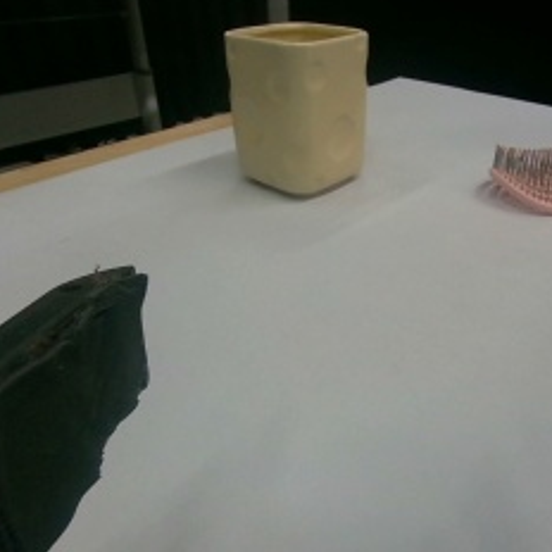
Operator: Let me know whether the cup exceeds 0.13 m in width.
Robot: no
